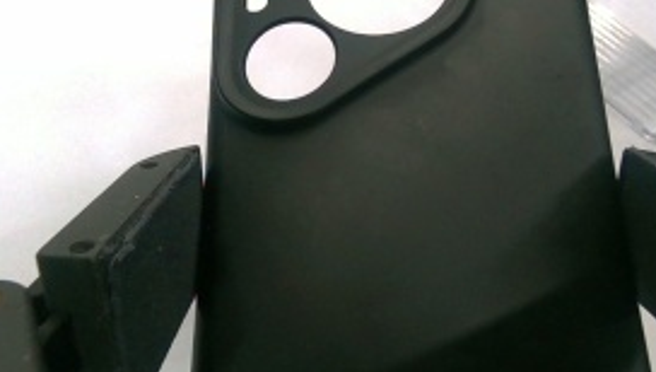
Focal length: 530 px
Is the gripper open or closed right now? It's open, with its jaws apart on either side of the view.
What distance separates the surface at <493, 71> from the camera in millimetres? approx. 91mm
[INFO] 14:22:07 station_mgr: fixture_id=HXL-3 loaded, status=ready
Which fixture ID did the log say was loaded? The log shows fixture ID HXL-3.
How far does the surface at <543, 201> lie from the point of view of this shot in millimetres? approx. 84mm
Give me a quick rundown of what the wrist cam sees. A black phone case with round camera cutouts fills most of the view, with a dark gripper jaw on each side of it. The surface behind is plain and whitish. Something clear and ridged is partly visible at the upper right.
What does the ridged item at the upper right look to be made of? Clear plastic, by the look of it
